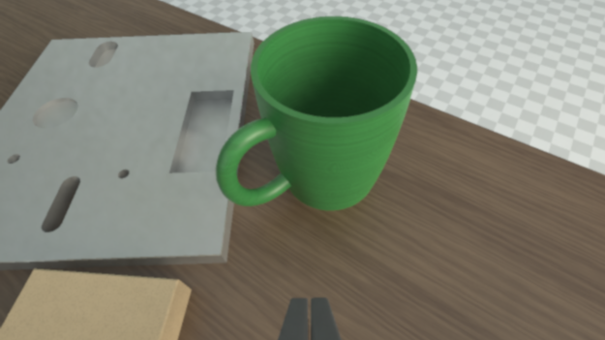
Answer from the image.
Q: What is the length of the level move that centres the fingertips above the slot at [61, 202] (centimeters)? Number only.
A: 17
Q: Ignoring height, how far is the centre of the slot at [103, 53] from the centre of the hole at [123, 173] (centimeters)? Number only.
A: 14
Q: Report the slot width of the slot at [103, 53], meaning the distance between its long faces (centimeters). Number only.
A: 2
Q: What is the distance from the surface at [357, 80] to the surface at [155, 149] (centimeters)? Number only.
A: 15
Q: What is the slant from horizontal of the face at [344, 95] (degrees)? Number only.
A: 85
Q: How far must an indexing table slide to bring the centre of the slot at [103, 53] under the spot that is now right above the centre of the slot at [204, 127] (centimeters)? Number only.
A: 14
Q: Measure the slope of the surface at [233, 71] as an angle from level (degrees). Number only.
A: 0
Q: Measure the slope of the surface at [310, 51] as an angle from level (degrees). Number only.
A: 89
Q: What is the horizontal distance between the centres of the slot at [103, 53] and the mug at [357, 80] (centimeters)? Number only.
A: 23
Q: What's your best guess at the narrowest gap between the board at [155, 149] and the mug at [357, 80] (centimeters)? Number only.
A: 2
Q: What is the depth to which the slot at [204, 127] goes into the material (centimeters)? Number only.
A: 1
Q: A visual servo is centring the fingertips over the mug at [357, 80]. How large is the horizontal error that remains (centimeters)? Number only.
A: 10
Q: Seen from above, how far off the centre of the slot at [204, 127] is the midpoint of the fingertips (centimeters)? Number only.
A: 15
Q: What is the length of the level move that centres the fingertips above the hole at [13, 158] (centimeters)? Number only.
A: 23
